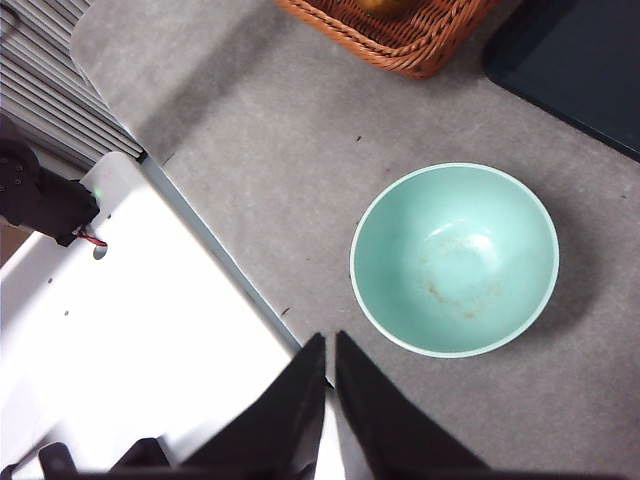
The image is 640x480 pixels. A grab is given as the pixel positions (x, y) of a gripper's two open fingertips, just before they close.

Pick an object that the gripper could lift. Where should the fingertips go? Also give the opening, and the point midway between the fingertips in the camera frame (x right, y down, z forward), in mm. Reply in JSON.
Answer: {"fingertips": [[484, 250], [560, 217]], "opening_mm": 49, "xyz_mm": [124, -3, 289]}

